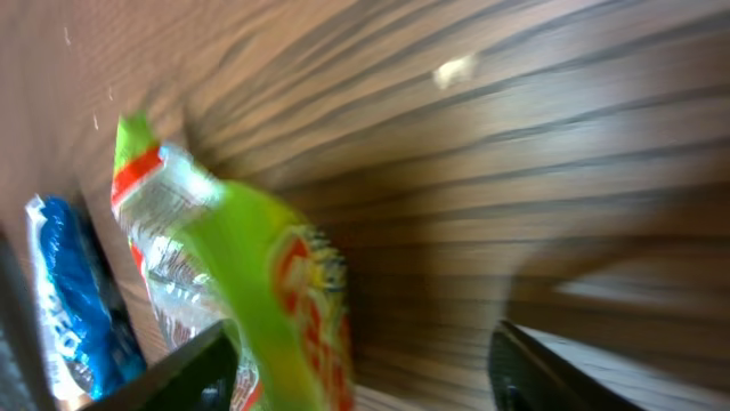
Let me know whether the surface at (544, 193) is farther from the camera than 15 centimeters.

no

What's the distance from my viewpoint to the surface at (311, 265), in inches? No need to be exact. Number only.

4

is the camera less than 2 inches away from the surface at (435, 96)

no

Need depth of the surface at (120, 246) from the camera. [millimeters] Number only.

269

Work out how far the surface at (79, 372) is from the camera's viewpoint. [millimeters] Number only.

289

